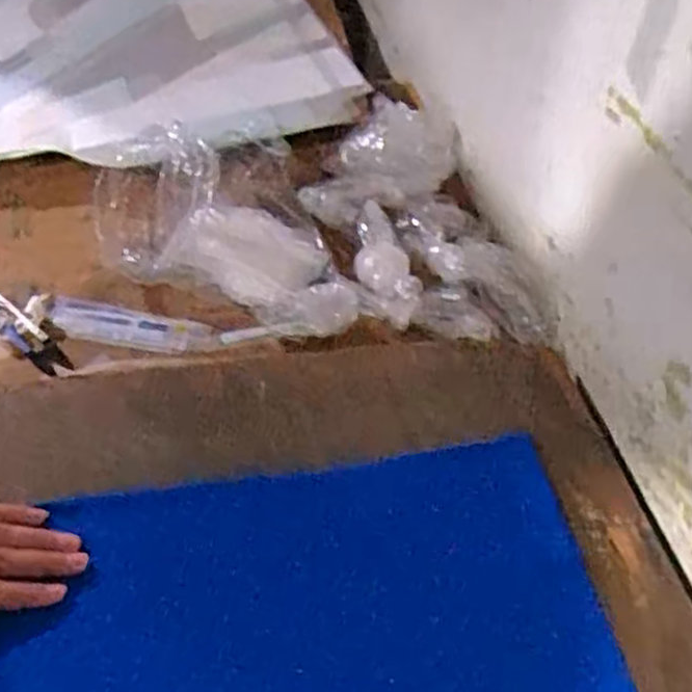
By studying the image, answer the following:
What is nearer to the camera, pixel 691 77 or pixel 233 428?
pixel 691 77

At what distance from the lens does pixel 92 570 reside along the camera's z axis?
0.58 metres

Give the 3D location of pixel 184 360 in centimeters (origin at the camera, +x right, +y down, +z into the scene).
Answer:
(-15.3, 1.3, 76.0)

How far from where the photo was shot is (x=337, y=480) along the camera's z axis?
2.157 ft

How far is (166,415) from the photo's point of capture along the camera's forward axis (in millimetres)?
691

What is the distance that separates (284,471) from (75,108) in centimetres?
52.3

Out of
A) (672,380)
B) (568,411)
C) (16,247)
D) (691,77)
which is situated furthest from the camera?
(16,247)

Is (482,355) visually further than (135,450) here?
Yes

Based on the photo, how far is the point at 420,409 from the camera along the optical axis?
0.72m

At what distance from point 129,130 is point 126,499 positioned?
43.9 centimetres

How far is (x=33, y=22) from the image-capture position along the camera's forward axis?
108.0cm

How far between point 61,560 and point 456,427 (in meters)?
0.34

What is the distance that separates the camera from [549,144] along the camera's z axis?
2.561 feet

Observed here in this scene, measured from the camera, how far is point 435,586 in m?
0.61

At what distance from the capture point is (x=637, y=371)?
2.271ft

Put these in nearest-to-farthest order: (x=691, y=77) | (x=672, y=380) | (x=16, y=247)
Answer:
(x=691, y=77) → (x=672, y=380) → (x=16, y=247)

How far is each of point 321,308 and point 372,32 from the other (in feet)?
2.19

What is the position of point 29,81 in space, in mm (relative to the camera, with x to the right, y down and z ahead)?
(-375, -313, 919)

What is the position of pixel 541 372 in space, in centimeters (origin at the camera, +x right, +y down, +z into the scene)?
(18.2, 2.4, 76.7)

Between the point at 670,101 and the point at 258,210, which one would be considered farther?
the point at 258,210

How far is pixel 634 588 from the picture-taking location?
630 millimetres

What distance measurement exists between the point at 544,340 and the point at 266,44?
0.55 meters

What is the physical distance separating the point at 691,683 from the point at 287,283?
18.75 inches
